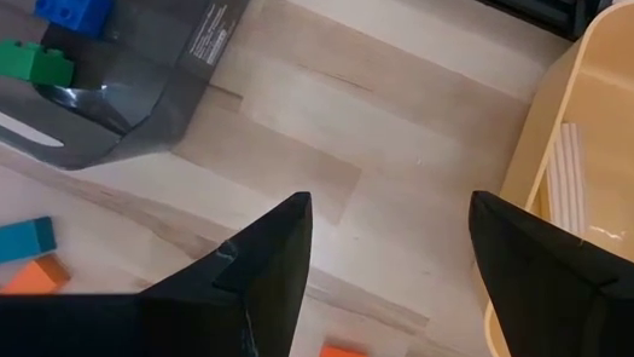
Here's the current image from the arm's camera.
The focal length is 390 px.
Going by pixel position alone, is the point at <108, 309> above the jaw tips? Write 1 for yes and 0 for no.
0.
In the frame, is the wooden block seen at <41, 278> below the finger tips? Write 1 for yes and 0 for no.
1.
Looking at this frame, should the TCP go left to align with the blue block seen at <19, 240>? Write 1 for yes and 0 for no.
1
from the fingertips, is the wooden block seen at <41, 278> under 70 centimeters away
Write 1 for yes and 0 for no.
1
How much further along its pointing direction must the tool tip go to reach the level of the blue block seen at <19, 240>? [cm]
Approximately 12.7 centimeters.
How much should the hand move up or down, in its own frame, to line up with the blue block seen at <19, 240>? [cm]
9.6 centimeters down.
